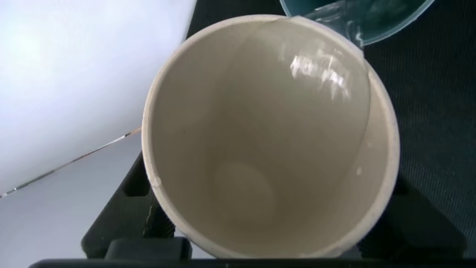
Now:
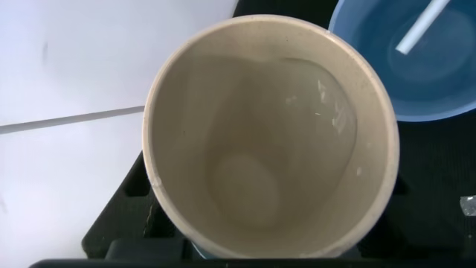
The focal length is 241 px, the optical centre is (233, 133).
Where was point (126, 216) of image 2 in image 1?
on the gripper
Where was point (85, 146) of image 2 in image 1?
out of view
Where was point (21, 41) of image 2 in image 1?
out of view
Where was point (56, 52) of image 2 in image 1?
out of view
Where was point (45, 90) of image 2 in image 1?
out of view
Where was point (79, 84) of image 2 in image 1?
out of view
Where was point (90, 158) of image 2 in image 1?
out of view
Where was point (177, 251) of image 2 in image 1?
on the gripper
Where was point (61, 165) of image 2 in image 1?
out of view
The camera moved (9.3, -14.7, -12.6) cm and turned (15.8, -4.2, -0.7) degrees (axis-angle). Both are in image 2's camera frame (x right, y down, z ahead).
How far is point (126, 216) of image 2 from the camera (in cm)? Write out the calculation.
Same point in image 1: it moves with the camera, so can't triangulate
Estimated depth ~ 7.2 cm
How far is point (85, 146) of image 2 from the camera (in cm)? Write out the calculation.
Same point in image 1: out of view, so can't triangulate
Estimated depth ~ 28.0 cm
